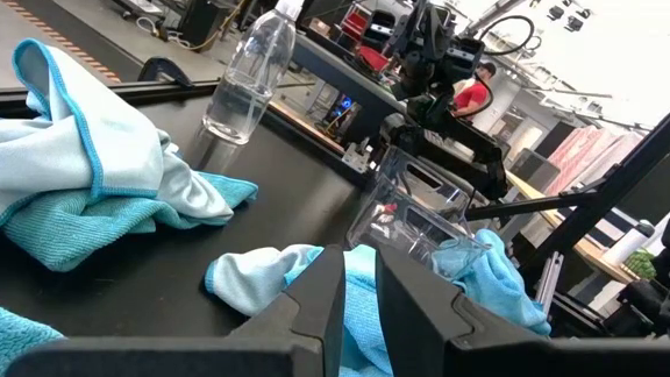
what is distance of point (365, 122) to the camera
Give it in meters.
1.08 metres
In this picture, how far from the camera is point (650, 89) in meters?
4.03 metres
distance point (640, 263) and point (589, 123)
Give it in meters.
3.02 metres
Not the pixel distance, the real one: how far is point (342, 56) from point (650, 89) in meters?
4.37 metres
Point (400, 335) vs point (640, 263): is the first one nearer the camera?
yep
